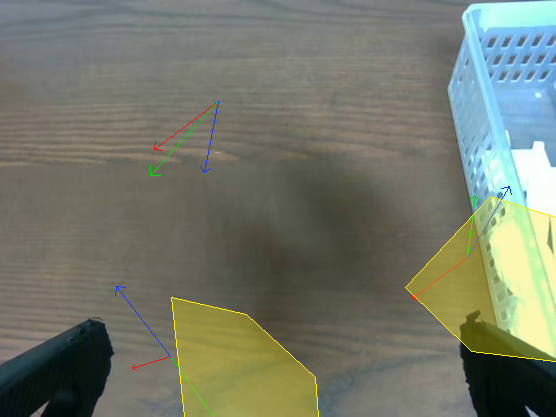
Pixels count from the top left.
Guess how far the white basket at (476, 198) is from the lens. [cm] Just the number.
32.6
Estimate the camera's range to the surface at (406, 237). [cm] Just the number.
33.0
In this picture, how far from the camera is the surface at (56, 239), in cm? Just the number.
35.4
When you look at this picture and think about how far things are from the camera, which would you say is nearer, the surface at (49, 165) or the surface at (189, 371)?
surface at (189, 371)
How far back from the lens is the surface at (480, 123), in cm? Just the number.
30.8
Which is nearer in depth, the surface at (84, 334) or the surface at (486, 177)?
surface at (84, 334)
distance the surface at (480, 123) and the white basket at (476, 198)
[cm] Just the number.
6.5
